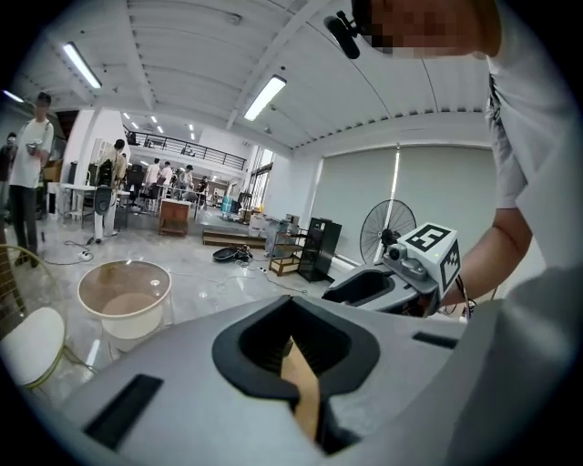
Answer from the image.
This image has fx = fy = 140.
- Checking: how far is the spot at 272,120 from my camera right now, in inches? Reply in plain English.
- The camera sees the spot at 272,120 at a depth of 98.0 inches.
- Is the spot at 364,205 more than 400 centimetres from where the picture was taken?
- No
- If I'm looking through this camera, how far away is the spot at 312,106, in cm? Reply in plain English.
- The depth of the spot at 312,106 is 185.3 centimetres.
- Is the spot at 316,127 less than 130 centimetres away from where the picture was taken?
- No
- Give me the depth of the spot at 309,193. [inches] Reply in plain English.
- The spot at 309,193 is at a depth of 126.2 inches.
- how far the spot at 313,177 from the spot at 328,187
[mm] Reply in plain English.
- The spot at 313,177 and the spot at 328,187 sit about 481 millimetres from each other.
